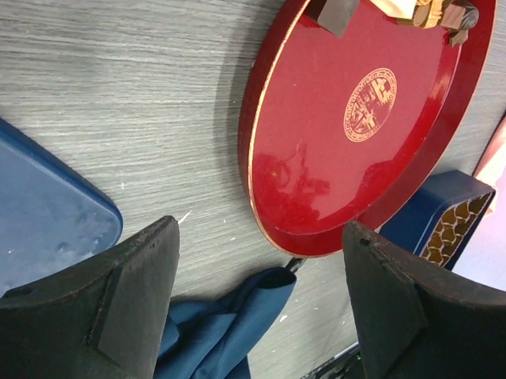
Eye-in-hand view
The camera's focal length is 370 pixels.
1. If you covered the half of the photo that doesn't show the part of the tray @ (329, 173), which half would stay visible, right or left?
Right.
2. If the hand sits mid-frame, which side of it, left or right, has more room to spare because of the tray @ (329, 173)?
Left.
